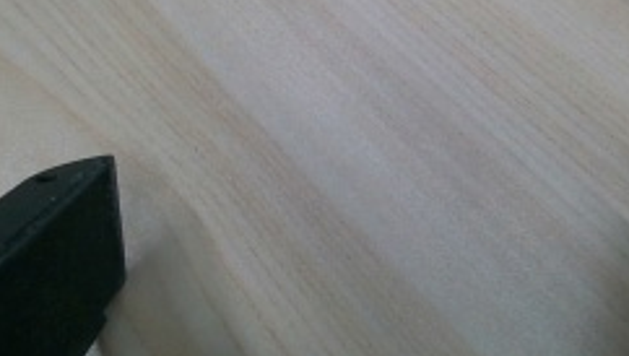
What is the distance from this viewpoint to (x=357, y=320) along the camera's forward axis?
0.10 m

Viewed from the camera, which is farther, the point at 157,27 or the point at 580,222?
the point at 157,27

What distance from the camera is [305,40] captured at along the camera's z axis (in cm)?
11.8

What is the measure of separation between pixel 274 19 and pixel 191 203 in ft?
0.14

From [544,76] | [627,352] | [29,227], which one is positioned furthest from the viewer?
[544,76]

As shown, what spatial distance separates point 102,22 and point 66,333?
0.243 feet

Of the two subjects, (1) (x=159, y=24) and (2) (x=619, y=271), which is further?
(1) (x=159, y=24)

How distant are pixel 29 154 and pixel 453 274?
82 millimetres

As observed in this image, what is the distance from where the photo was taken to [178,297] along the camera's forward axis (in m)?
0.10

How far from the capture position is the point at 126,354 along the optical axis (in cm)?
9.6

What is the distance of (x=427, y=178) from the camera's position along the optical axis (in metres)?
0.10

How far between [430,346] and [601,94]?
2.40 inches

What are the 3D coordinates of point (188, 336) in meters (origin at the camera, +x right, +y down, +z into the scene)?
(-0.021, 0.026, 0.096)

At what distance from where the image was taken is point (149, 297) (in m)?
0.10

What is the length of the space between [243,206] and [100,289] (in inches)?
1.23

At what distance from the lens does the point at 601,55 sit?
0.11 m

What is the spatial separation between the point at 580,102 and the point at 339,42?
5.0cm

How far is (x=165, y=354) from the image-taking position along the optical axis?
95 mm

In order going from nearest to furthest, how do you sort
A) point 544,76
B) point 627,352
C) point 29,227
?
point 29,227
point 627,352
point 544,76

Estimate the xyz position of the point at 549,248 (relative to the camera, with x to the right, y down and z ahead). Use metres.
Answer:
(0.041, 0.012, 0.099)

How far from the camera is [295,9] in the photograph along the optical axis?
0.12 meters

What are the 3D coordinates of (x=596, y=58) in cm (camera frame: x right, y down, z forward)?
(5.9, -2.5, 11.3)

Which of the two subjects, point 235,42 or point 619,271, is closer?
point 619,271
